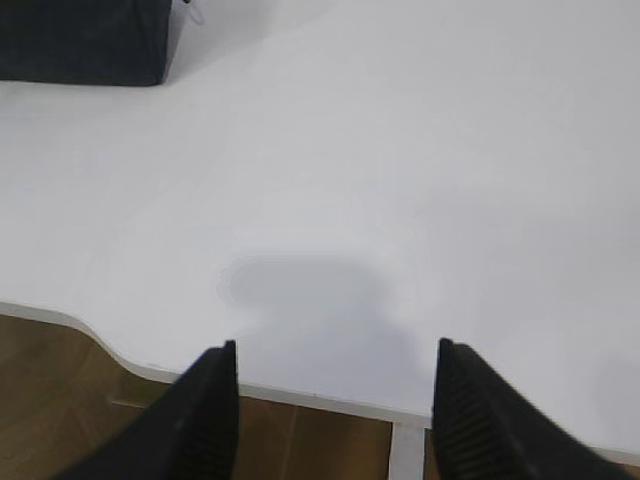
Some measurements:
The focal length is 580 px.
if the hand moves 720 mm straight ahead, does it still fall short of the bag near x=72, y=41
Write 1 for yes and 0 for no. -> 0
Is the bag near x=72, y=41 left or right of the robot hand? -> I'd say left.
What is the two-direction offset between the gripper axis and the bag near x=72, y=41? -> The gripper should go 188 mm to the left and 43 mm up.
